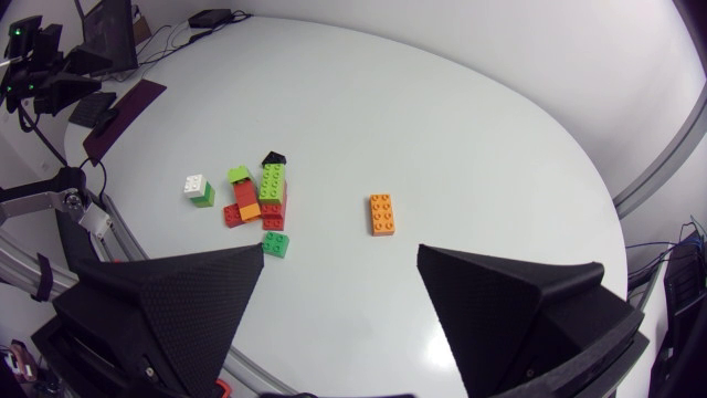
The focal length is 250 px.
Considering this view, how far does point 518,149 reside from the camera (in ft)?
1.55

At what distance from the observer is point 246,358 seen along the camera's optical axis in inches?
10.66

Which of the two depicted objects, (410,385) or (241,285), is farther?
(410,385)

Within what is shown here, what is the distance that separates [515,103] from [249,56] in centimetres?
80.2

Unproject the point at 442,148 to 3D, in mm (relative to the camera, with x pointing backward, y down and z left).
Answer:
(-467, -74, -194)

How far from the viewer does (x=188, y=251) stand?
356mm

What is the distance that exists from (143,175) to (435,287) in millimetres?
609

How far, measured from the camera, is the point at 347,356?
283 millimetres

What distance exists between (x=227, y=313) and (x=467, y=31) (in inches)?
32.06

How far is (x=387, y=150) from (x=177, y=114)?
1.774 ft

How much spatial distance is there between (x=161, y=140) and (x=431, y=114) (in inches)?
25.21

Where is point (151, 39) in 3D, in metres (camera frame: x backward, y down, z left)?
(-0.937, -0.844, 1.106)

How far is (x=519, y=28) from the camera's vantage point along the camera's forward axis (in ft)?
1.52

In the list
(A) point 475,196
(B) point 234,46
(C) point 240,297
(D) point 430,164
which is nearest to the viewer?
(C) point 240,297

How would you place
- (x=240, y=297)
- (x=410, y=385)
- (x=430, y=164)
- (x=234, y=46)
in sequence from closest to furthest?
1. (x=240, y=297)
2. (x=410, y=385)
3. (x=430, y=164)
4. (x=234, y=46)

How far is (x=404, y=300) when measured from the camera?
1.062 feet

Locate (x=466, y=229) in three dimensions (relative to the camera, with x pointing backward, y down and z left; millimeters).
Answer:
(-378, 72, -203)

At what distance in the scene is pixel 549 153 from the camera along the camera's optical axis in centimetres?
47.2

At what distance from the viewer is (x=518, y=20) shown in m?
0.45

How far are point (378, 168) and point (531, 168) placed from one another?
0.36m

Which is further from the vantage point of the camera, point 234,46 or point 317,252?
point 234,46

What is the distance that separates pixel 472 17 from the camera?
528mm

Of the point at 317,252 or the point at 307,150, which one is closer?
the point at 317,252
